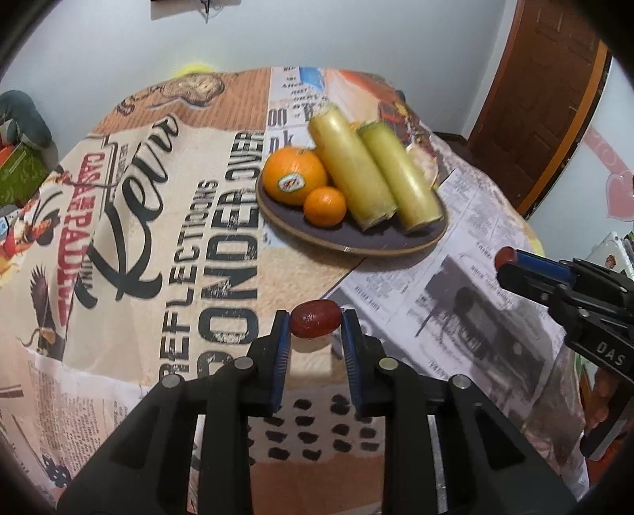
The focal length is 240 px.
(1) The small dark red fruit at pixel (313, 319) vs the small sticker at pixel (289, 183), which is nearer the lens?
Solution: The closer one is the small dark red fruit.
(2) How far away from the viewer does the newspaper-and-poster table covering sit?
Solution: Maybe 0.165 metres.
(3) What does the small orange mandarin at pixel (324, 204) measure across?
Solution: 0.034 metres, roughly.
